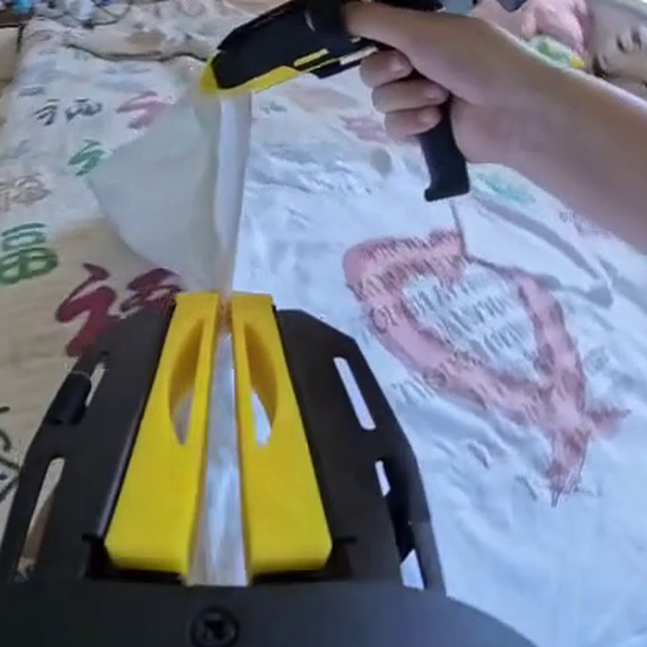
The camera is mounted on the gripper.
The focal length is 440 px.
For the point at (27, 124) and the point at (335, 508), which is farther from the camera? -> The point at (27, 124).
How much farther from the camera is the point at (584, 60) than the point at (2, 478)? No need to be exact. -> 1034 mm.
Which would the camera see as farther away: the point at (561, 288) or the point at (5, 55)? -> The point at (5, 55).
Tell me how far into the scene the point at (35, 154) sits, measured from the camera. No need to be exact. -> 436 mm.
